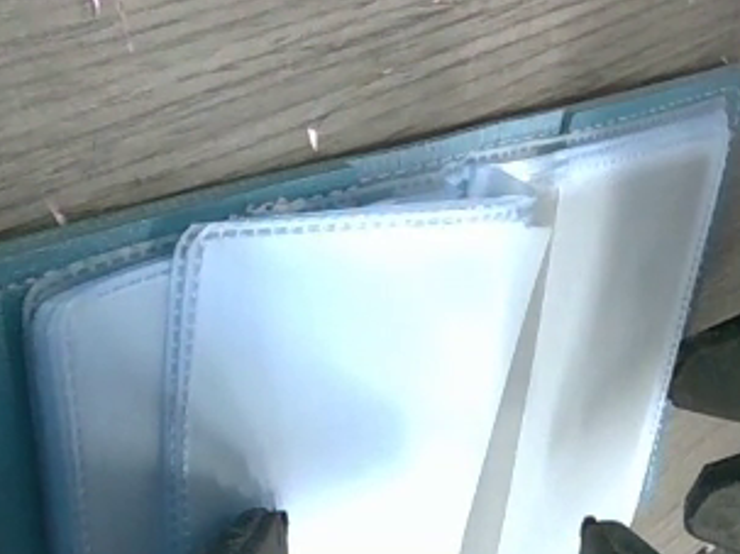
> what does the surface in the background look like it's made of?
It looks like wood or a wood-grain laminate.
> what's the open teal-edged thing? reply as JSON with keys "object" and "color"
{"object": "card holder with clear sleeves", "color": "teal"}
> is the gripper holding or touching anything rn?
Dark fingertips at the bottom edge are right by the clear sleeves, but I can't tell if they're actually touching or gripping them.
> Of the surface at column 675, row 86 and the surface at column 225, row 530, which has the smaller depth?
the surface at column 225, row 530
> Range to the card holder at column 338, row 372 in inches? A rough figure will do.
approx. 6 inches
> Which is farther from the spot the photo was taken from, the surface at column 680, row 399 or the surface at column 394, row 203?
the surface at column 680, row 399
